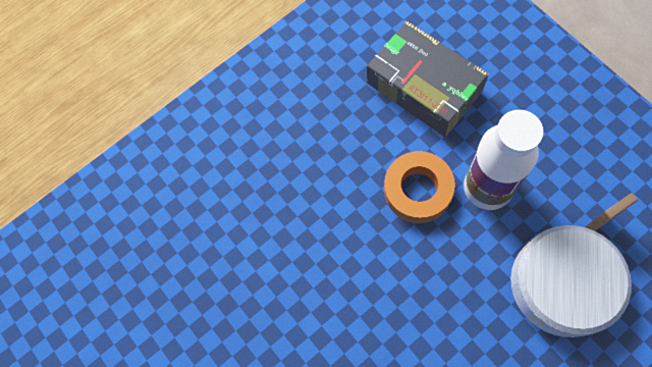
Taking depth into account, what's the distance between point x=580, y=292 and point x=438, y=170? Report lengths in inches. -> 5.8
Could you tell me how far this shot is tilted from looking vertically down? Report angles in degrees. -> 19
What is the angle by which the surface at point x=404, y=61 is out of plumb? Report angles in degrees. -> 90
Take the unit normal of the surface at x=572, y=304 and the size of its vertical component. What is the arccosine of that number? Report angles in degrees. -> 0
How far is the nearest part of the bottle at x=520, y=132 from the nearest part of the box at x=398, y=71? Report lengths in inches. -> 1.5
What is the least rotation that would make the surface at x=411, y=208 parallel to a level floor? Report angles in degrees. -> 0
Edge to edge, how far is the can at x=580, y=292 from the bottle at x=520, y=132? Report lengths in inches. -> 1.5
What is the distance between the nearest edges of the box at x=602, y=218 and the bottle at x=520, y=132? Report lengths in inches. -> 2.5
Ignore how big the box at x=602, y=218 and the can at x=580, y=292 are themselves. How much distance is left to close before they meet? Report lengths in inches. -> 0.2
